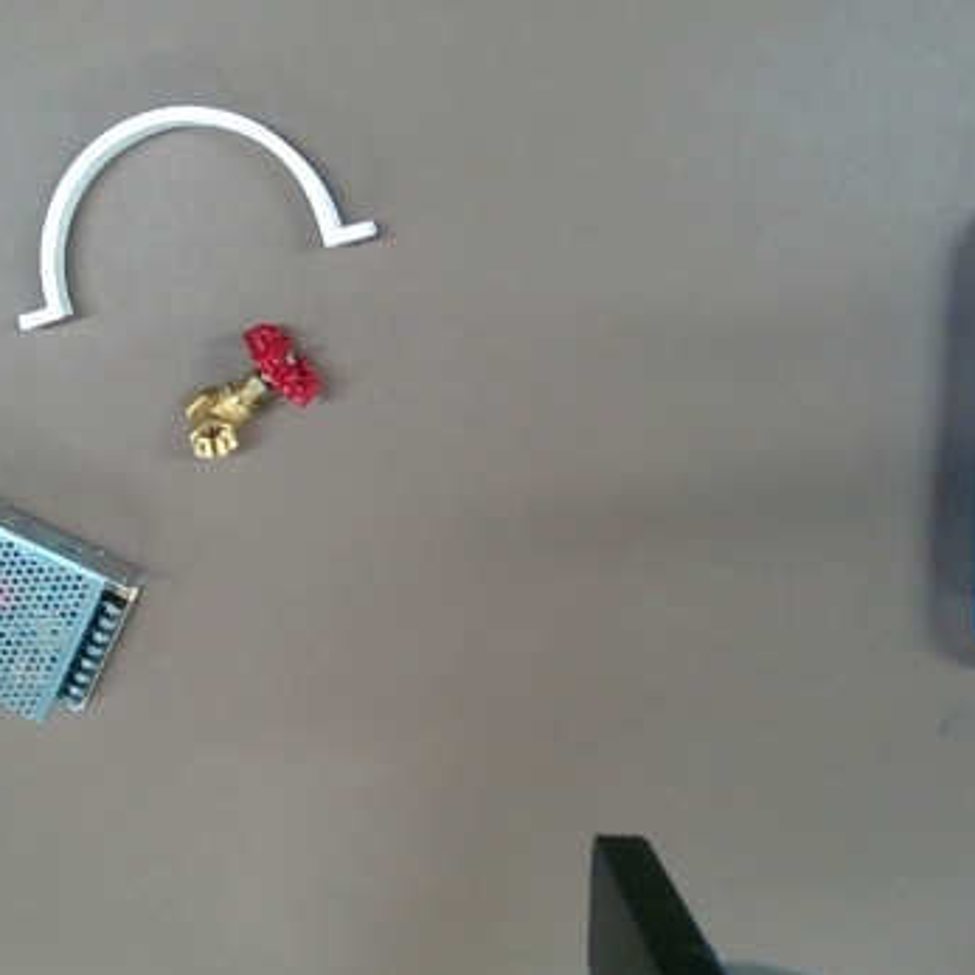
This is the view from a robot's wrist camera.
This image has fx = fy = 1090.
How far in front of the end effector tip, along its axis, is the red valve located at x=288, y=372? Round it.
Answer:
42 centimeters.
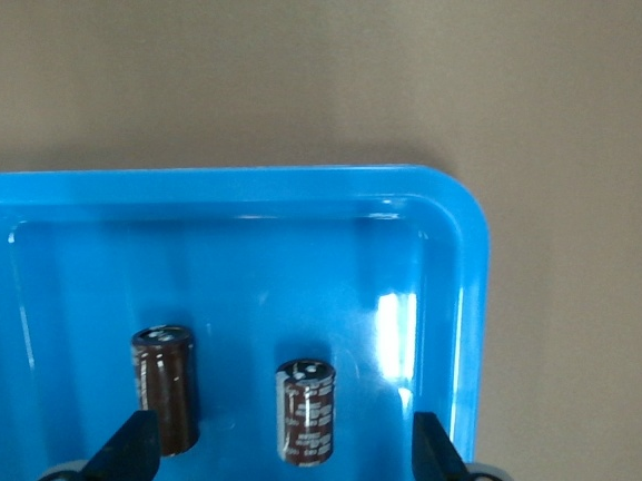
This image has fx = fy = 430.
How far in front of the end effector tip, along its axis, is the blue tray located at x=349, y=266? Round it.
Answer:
6 centimeters.
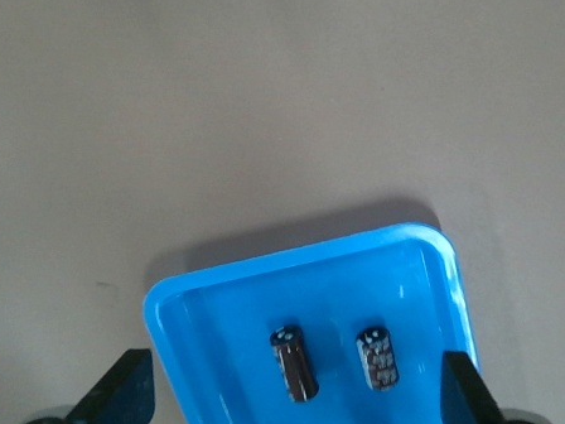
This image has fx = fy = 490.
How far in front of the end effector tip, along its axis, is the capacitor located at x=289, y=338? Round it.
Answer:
25 centimeters.
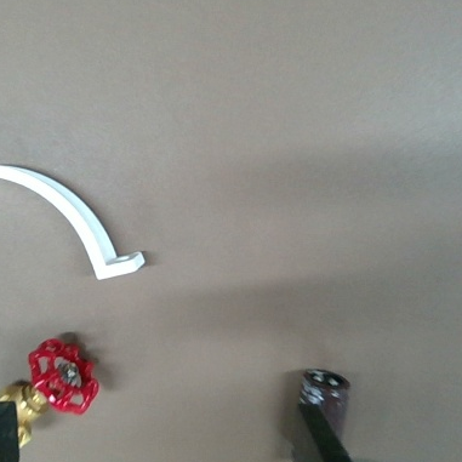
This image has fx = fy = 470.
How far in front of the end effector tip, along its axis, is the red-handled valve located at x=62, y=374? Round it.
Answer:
12 centimeters.
